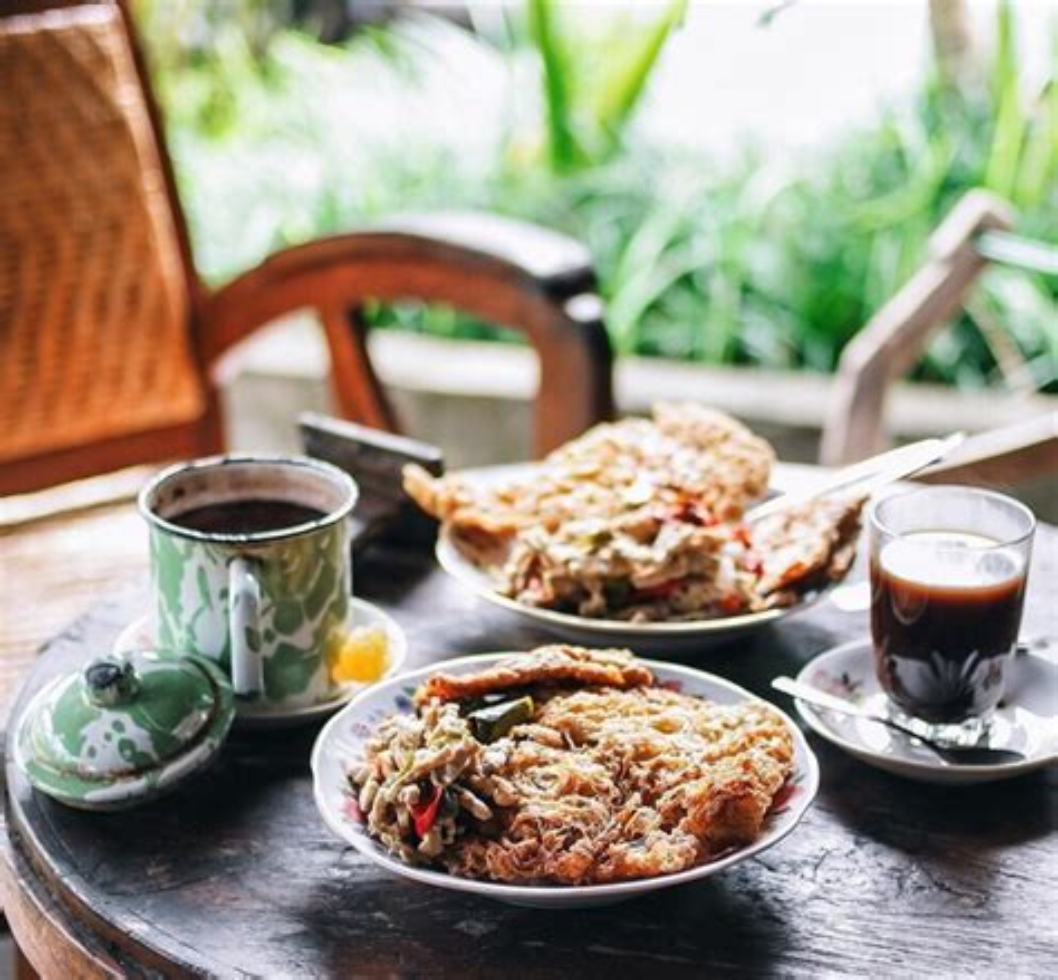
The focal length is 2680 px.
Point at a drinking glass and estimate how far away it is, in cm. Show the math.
Location: (947, 603)
Edges: (938, 740), (954, 487)
Span in pixels = √((954 − 938)² + (740 − 487)²) = 254 px
Real span ≈ 10.5 cm
Depth = focal length × real span ÷ span in pixels = 2680 × 10.5 ÷ 254 = 110.8 cm
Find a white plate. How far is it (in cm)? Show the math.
Location: (554, 896)
Edges: (313, 775), (809, 802)
Span in pixels = √((809 − 313)² + (802 − 775)²) = 497 px
Real span ≈ 19.4 cm
Depth = focal length × real span ÷ span in pixels = 2680 × 19.4 ÷ 497 = 104.6 cm
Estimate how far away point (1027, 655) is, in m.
1.17
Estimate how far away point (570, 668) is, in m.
1.07
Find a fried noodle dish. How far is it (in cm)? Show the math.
Location: (646, 525)
Edges: (414, 498), (855, 530)
Span in pixels = √((855 − 414)² + (530 − 498)²) = 442 px
Real span ≈ 20.2 cm
Depth = focal length × real span ÷ span in pixels = 2680 × 20.2 ÷ 442 = 122.5 cm
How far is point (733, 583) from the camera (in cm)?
119.0
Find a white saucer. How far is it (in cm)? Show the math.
Location: (300, 715)
Edges: (117, 652), (402, 664)
Span in pixels = √((402 − 117)² + (664 − 652)²) = 285 px
Real span ≈ 13.0 cm
Depth = focal length × real span ÷ span in pixels = 2680 × 13.0 ÷ 285 = 122.2 cm
